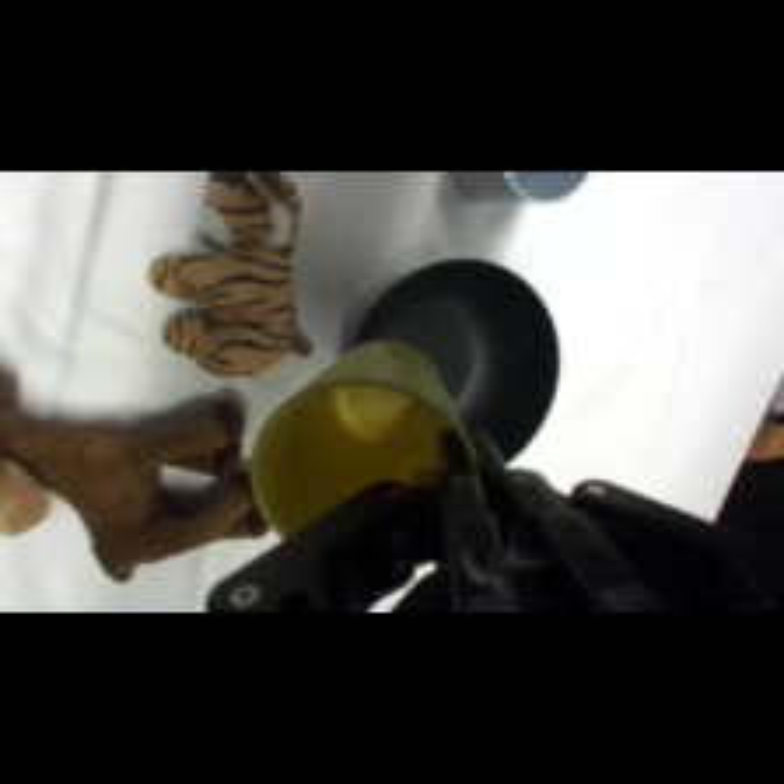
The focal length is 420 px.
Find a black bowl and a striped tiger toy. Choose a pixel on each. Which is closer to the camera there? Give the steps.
Black bowl: pixel (491, 337), depth ≈ 37.2 cm
Striped tiger toy: pixel (246, 323), depth ≈ 26.6 cm
Depths: 26.6 < 37.2
Answer: striped tiger toy
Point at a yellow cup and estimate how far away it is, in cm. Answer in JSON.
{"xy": [383, 411], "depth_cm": 21.1}
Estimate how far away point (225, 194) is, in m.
0.25
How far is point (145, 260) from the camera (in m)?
0.29
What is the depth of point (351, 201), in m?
0.32
